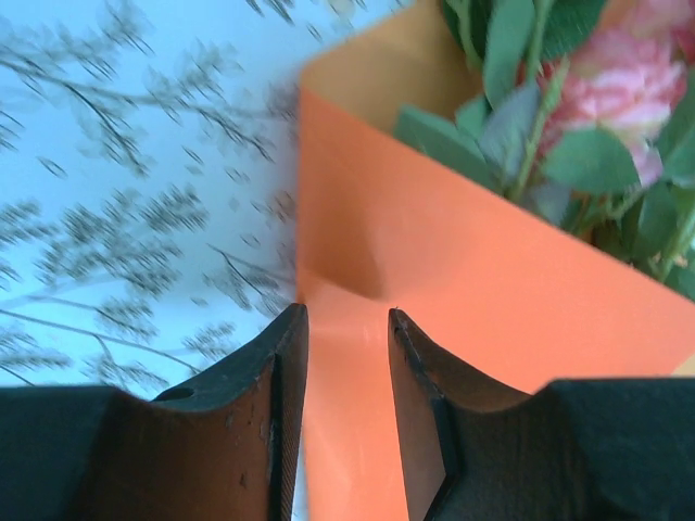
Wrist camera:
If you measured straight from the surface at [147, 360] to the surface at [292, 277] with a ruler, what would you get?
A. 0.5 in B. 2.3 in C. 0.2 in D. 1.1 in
B.

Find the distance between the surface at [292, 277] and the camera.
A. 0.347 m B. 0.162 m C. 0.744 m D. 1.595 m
B.

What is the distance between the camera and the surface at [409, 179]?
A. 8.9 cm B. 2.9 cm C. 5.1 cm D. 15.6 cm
D.

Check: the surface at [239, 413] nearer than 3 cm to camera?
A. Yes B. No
B.

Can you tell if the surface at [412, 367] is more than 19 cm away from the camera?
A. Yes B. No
B.

